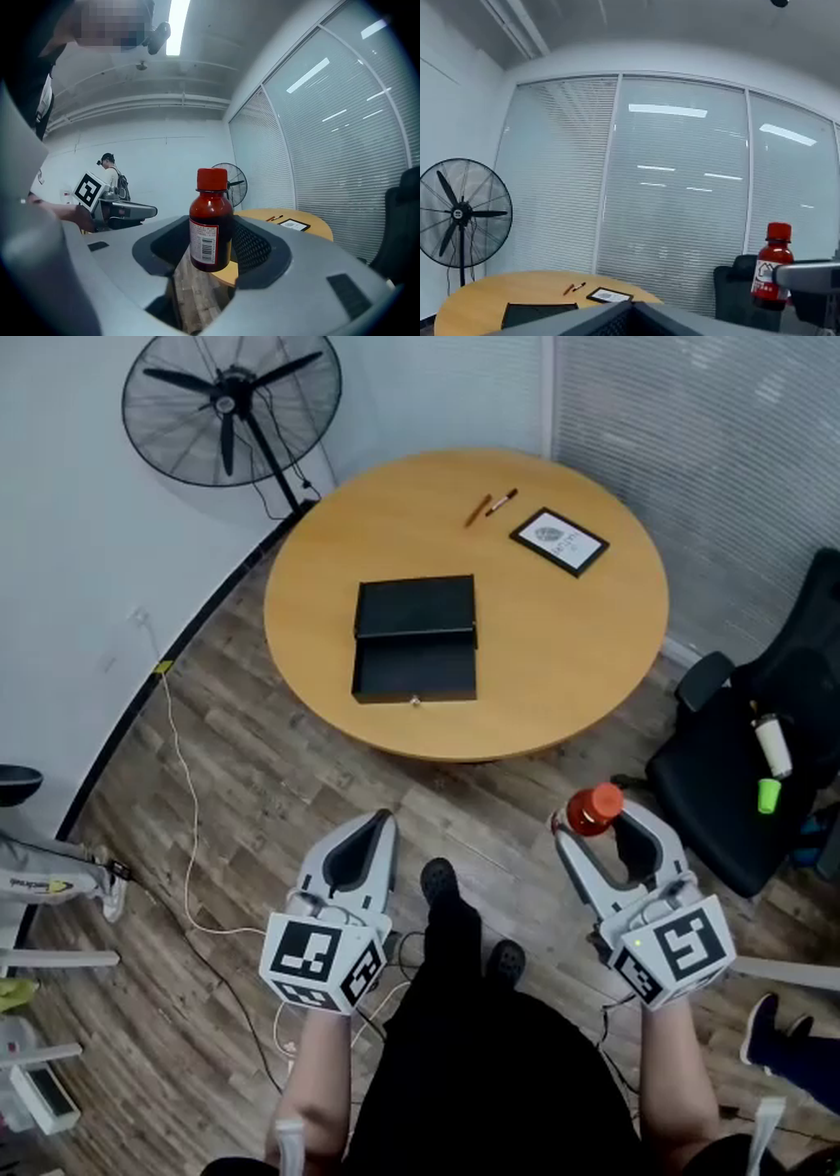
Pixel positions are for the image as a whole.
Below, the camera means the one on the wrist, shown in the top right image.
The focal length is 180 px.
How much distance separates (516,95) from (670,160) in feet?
5.45

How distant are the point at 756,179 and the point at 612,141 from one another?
1133 millimetres

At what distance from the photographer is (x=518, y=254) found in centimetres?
122.3

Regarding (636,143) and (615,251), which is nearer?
(615,251)

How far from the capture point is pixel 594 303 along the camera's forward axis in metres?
0.65

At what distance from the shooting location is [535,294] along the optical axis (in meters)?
0.64

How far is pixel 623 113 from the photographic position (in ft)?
4.85

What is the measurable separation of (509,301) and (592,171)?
1005 mm

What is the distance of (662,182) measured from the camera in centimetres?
127.9

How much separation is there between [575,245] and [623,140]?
0.87 meters

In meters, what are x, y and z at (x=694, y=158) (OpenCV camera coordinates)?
(0.474, -0.081, 1.308)

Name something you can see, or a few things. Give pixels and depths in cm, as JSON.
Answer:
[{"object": "bottle", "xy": [771, 266], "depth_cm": 14.7}]

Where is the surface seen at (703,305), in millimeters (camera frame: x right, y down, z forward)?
(541, 956, 978)

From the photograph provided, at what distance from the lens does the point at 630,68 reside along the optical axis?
1.61 m

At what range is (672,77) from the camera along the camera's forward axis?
5.024 feet

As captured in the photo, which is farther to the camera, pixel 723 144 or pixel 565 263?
pixel 723 144

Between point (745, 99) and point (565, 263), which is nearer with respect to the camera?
point (565, 263)

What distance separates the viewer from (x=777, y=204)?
1142 mm
